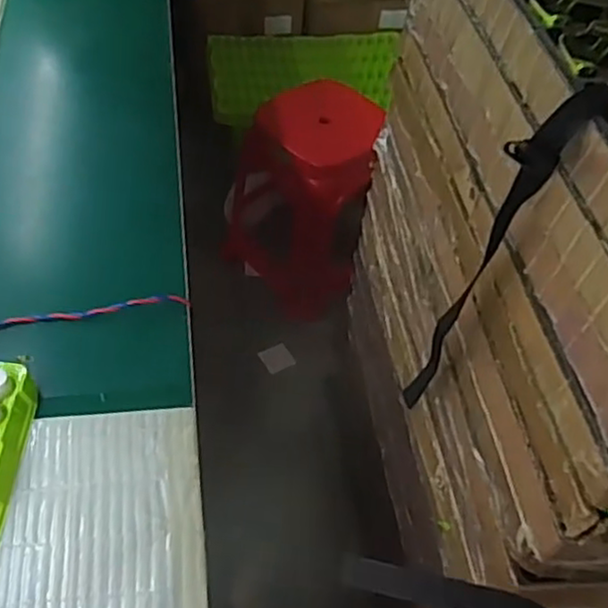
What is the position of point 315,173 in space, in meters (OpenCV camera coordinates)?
(0.016, -0.286, 1.549)

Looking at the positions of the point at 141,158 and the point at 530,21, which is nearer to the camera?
the point at 530,21

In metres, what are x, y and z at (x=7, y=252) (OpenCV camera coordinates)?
(-0.709, -0.120, 1.578)

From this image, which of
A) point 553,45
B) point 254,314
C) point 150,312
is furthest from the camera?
point 254,314

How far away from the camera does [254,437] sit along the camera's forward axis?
4.870ft

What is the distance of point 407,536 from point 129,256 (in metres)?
0.953

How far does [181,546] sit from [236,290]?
136.2 cm

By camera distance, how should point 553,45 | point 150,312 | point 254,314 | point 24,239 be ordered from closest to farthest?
point 553,45 → point 150,312 → point 24,239 → point 254,314

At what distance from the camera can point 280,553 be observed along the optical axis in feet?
4.509

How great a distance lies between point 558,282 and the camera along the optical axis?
59.3 centimetres

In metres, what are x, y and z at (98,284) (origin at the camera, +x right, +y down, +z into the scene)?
(-0.502, -0.044, 1.628)

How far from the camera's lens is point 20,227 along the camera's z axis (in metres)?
1.579

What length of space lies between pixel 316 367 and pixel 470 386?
94.6cm

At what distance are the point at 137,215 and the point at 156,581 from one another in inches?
45.56

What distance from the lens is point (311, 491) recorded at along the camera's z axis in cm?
142.0

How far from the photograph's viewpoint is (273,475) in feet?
4.702

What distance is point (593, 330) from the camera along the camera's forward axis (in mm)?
546

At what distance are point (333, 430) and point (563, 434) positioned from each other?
0.901 m

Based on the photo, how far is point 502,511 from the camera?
0.697 meters

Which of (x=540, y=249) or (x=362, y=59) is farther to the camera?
(x=362, y=59)

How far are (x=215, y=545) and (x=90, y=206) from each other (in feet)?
2.729

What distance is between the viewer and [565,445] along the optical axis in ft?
1.928

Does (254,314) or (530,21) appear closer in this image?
(530,21)
